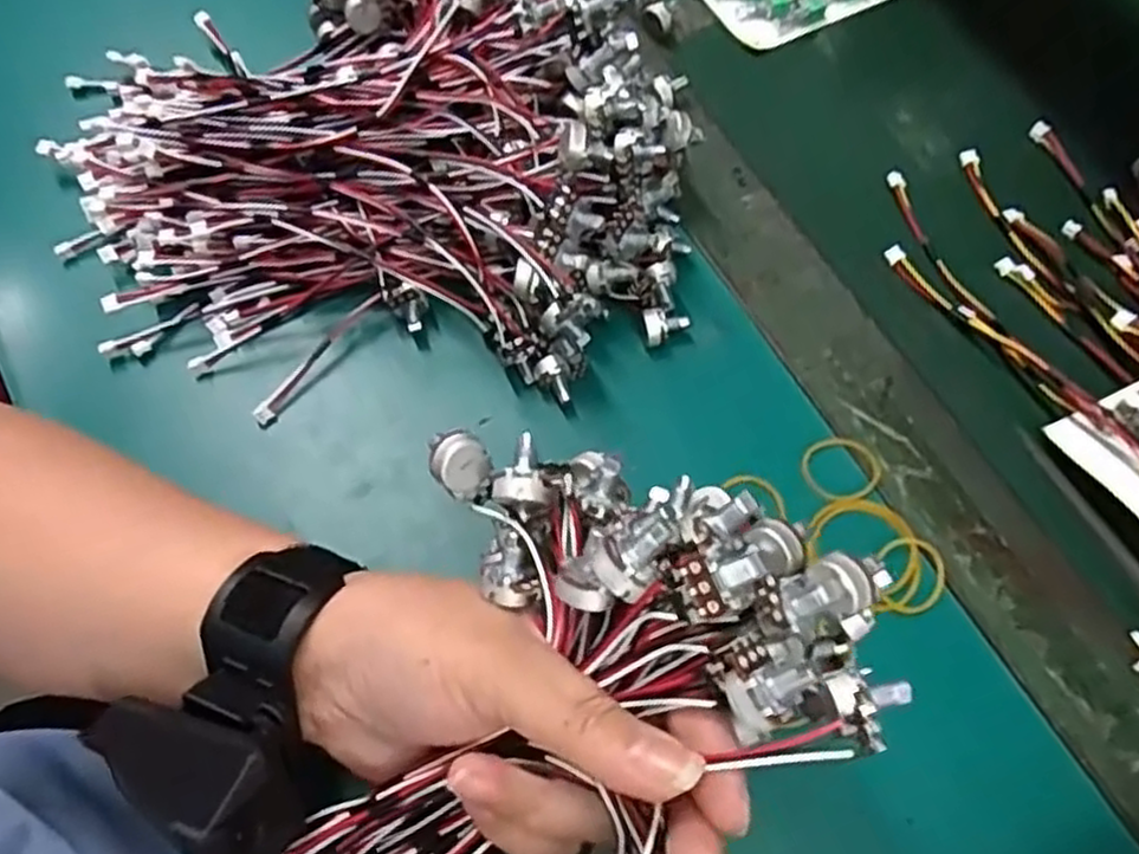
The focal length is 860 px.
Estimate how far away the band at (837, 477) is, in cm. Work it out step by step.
Edges: (800, 469), (883, 469)
Real size ≈ 3.5 cm
Size in pixels = 883 − 800 = 83 px
Depth = focal length × real size ÷ size in pixels = 860 × 3.5 ÷ 83 = 36.3 cm
